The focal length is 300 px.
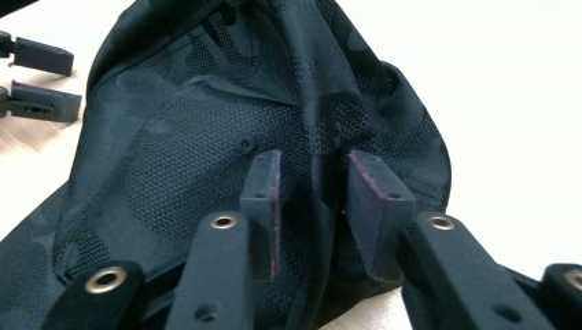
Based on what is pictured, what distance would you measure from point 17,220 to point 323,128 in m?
0.220

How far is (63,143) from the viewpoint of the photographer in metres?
0.235

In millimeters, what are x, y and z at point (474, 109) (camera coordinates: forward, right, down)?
(212, 132, -40)

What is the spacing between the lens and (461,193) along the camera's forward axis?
0.176 m

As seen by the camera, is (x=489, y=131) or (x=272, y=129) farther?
(x=489, y=131)

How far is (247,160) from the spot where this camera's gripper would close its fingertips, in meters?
0.027

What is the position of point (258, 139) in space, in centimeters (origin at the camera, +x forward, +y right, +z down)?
(11.8, -1.2, -1.0)

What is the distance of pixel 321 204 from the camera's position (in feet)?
0.314

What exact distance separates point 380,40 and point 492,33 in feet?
0.320

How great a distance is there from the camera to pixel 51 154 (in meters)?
0.228

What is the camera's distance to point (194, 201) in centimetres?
11.5

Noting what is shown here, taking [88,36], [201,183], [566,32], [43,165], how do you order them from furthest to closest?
[88,36]
[566,32]
[43,165]
[201,183]

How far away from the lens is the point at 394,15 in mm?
299

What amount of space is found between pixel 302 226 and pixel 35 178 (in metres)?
0.221

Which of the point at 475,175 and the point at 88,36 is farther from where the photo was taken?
the point at 88,36

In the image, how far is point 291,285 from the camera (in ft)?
0.331

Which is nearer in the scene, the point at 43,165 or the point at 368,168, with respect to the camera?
the point at 368,168

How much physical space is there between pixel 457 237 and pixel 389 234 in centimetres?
1.5

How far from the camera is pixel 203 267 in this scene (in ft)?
0.185

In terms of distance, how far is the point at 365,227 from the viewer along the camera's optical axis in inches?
3.21

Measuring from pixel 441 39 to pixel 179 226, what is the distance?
0.892ft

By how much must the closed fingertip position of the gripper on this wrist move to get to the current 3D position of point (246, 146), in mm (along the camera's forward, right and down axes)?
(6, -26, -14)

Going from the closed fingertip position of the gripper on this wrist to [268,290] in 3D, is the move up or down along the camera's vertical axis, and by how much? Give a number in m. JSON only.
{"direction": "down", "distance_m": 0.036}

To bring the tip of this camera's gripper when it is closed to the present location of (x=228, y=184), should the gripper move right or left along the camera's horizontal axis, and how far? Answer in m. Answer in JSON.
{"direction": "left", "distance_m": 0.033}

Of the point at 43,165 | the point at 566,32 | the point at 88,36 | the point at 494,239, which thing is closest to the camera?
the point at 494,239

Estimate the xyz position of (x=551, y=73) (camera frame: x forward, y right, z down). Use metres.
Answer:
(0.226, 0.199, -0.069)

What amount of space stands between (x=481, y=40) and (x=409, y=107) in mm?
190
